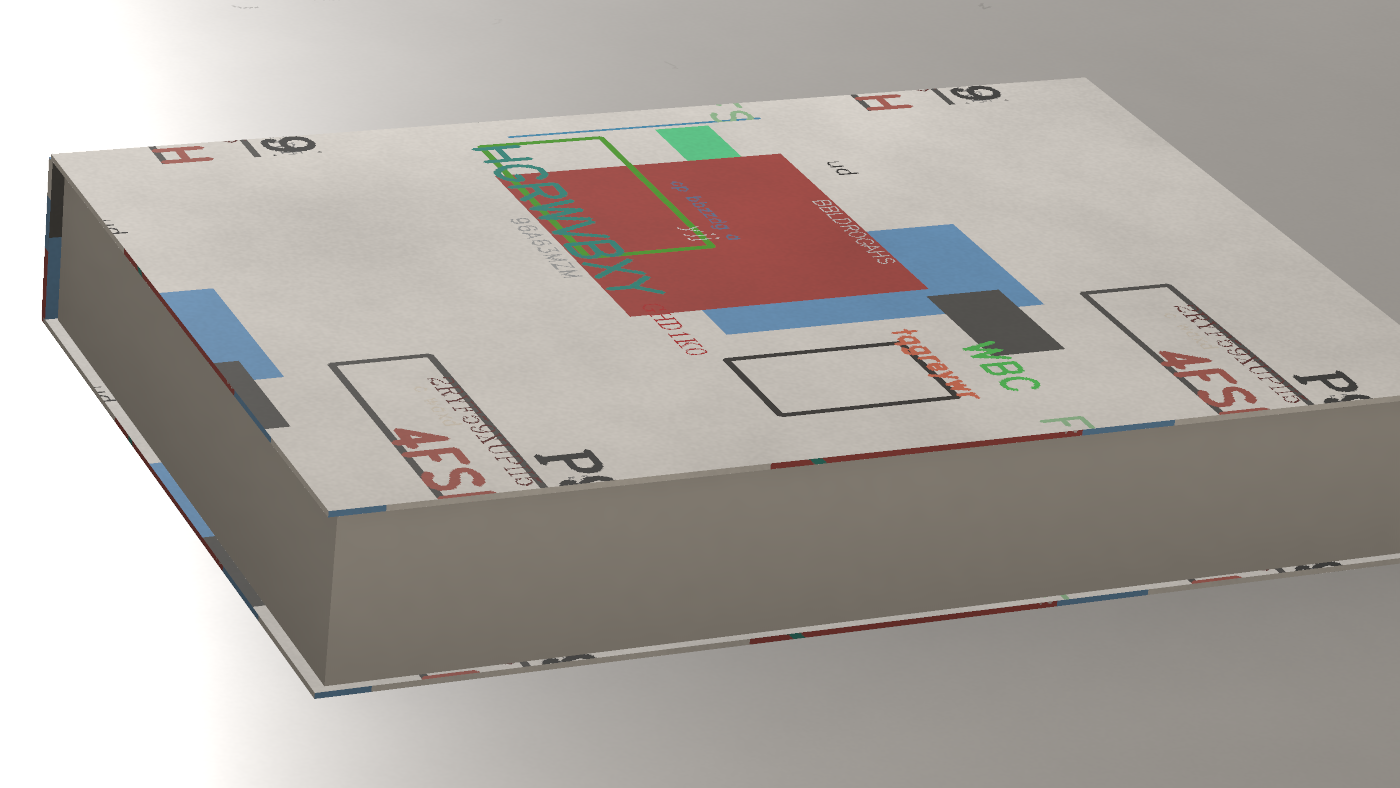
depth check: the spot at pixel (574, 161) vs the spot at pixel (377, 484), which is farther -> The spot at pixel (574, 161).
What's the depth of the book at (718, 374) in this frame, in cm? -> 73.2 centimetres.
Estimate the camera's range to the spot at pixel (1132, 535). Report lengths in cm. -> 74.2 centimetres.
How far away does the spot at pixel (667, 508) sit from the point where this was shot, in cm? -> 70.4 centimetres.
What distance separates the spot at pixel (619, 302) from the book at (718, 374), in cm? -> 2.8 centimetres.
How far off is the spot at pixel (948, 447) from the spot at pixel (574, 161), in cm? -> 11.2 centimetres.
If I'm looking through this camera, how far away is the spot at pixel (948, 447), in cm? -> 71.8 centimetres.
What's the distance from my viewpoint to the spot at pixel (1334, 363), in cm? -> 75.9 centimetres.
